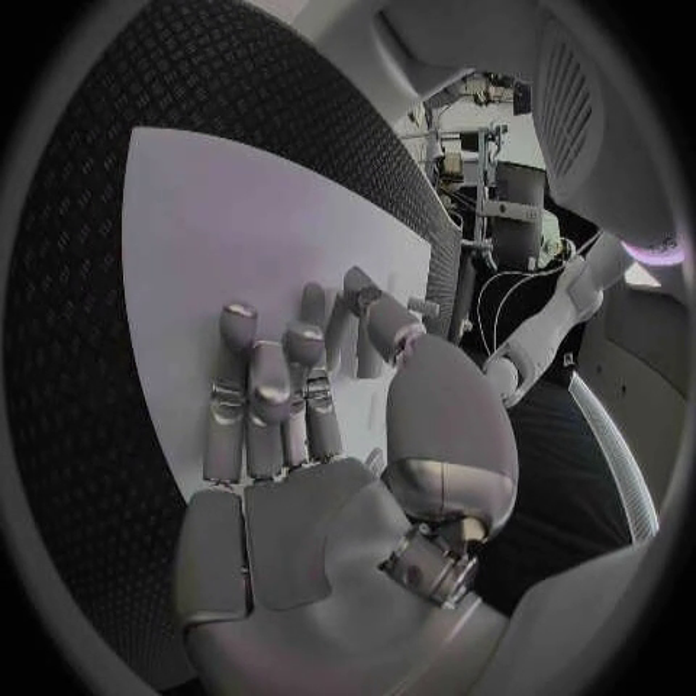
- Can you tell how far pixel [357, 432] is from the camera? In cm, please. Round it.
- Roughly 24 centimeters from the viewpoint.
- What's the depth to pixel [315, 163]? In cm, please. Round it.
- 11 centimeters from the camera.
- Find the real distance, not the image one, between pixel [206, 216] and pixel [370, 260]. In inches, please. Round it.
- The distance is about 6 inches.
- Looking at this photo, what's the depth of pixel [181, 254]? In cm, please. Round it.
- About 7 centimeters from the camera.
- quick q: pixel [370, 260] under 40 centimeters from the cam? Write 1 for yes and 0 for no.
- 1
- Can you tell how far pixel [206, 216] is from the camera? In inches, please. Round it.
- About 3 inches from the camera.
